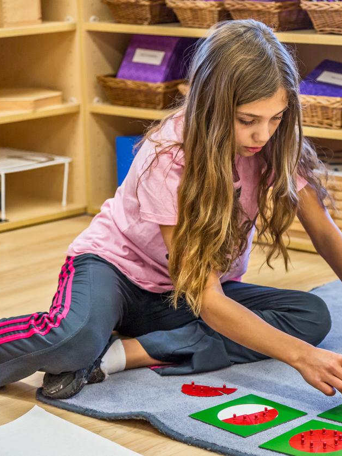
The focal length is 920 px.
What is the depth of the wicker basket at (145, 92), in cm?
277.0
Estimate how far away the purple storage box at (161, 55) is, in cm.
280.3
